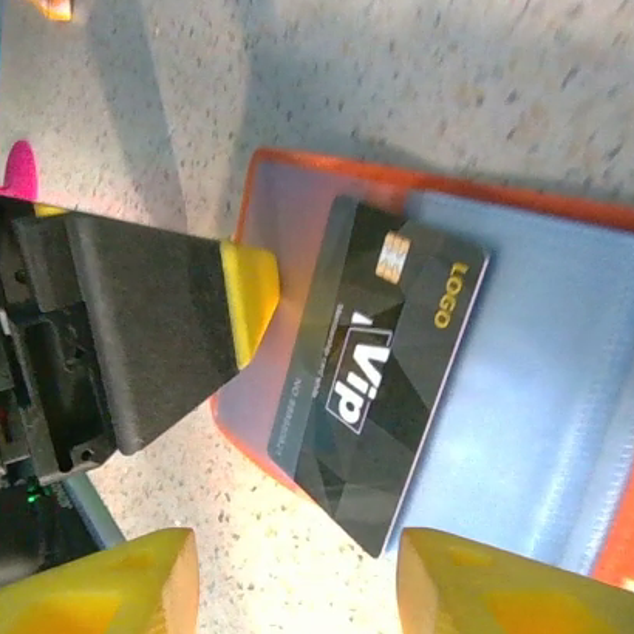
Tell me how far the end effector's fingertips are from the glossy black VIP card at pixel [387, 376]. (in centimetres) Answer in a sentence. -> From the end effector fingertips to the glossy black VIP card at pixel [387, 376] it is 7.1 centimetres.
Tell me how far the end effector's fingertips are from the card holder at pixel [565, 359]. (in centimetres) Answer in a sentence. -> From the end effector fingertips to the card holder at pixel [565, 359] it is 7.2 centimetres.
